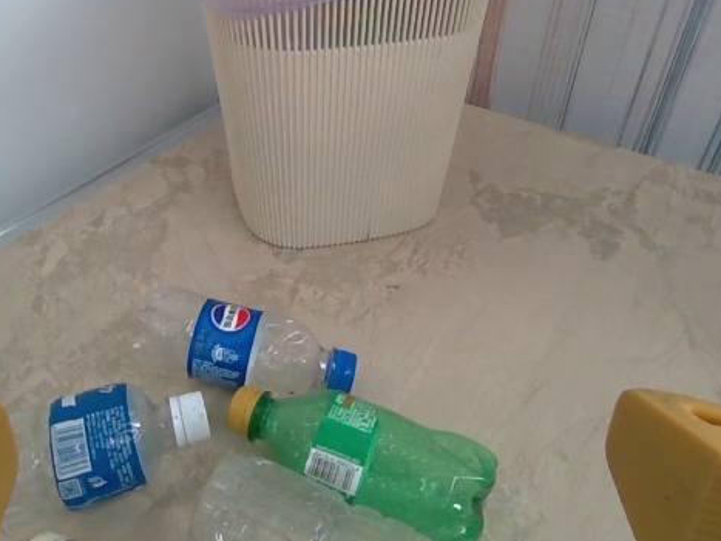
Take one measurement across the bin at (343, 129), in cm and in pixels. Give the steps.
Physical size ≈ 21.0 cm
Opposite edges: (212, 57), (481, 22)
Size in the image = √((481 − 212)² + (57 − 22)²) = 271 px
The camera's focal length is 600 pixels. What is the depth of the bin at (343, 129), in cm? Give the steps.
Depth = focal length × physical size / size in the image = 600 × 21.0 / 271 = 46.5 cm
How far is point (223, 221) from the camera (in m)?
0.597
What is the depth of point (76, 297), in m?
0.513
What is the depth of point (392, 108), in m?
0.474
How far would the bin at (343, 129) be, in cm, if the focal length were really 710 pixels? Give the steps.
Depth = focal length × physical size / size in the image = 710 × 21.0 / 271 = 55.0 cm
